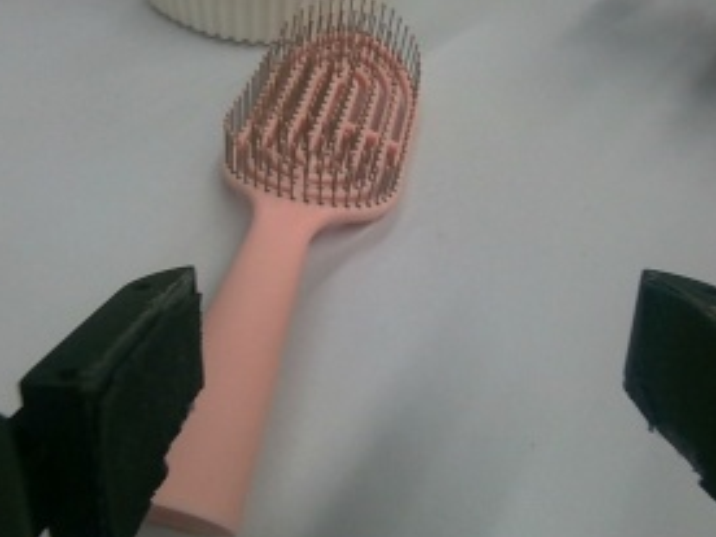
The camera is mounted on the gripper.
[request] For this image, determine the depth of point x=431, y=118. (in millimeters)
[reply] 275 mm.
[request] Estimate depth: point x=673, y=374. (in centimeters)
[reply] 8 cm.
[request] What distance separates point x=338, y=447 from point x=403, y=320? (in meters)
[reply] 0.05 m.
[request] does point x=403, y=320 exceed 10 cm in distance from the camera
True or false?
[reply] True.
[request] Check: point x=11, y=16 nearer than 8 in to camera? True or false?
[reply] False.
